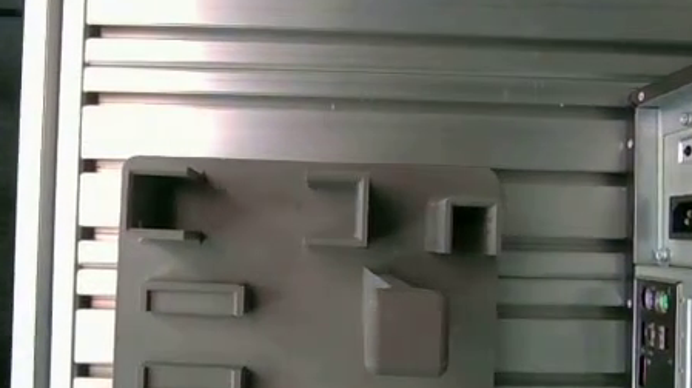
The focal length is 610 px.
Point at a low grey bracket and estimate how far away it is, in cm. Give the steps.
Pixel: (406, 319)
Opposite edges: (405, 282), (405, 374)
Apparent span = 374 - 282 = 92 px
Physical span ≈ 3.2 cm
Distance from the camera = focal length × physical span / apparent span = 610 × 3.2 / 92 = 21.2 cm
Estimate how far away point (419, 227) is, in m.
0.352
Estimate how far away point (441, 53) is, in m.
0.360
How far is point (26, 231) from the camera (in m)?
0.354
